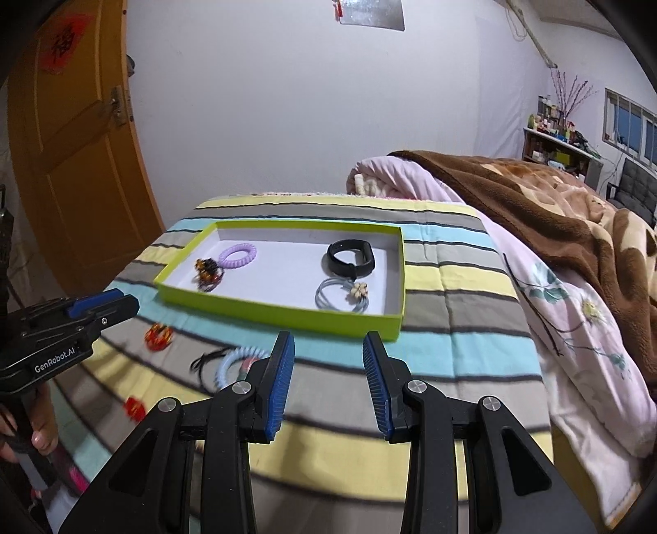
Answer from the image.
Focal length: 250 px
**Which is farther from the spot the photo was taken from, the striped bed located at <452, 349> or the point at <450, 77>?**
The point at <450, 77>

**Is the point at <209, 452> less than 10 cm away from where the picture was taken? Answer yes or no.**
Yes

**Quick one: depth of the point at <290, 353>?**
11.1 cm

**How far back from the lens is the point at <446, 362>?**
19.0 cm

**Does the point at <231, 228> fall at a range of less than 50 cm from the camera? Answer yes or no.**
Yes

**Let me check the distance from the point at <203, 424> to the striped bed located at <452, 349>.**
20.3 cm

